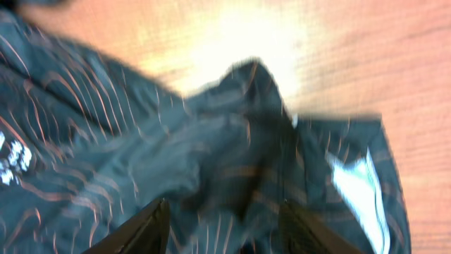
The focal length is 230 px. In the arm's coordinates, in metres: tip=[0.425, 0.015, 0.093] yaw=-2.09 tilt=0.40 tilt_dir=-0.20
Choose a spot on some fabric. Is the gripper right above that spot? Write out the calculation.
Fabric: at (113, 144)
Where the gripper would land: (239, 162)
Offset right in the image ≈ -0.118 m
Offset up in the image ≈ 0.011 m
Image right, in the arm's axes = (cos(yaw), sin(yaw)) = (cos(-2.09), sin(-2.09)) = (-0.496, -0.868)
Image up, in the arm's axes = (-sin(yaw), cos(yaw)) = (0.868, -0.496)
Move = offset right × image right + offset up × image up = -0.118 × (-0.496, -0.868) + 0.011 × (0.868, -0.496) = (0.068, 0.097) m
New position = tip + move = (0.425, 0.015) + (0.068, 0.097) = (0.493, 0.112) m
Distance to move = √(0.068² + 0.097²) = 0.118 m
Lined up (within 0.02 m)? 0.118 ≥ 0.02, so no
